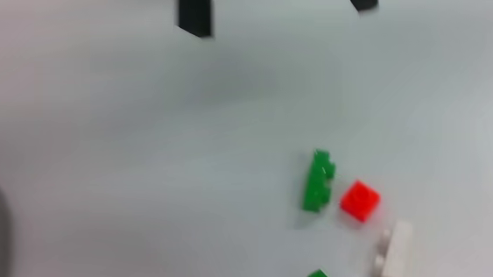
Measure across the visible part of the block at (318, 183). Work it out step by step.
Real span ≈ 3.4 cm
Opposite edges: (313, 213), (325, 151)
Span in the image = √((325 - 313)² + (213 - 151)²) = 63 px
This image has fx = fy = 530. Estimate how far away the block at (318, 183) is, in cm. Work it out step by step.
Distance from the camera = focal length · real span / span in the image = 530 · 3.4 / 63 = 28.6 cm
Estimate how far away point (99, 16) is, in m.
0.392
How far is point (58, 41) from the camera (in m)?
0.378
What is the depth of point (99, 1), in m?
0.402
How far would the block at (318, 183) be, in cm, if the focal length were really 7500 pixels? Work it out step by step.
Distance from the camera = focal length · real span / span in the image = 7500 · 3.4 / 63 = 404.8 cm
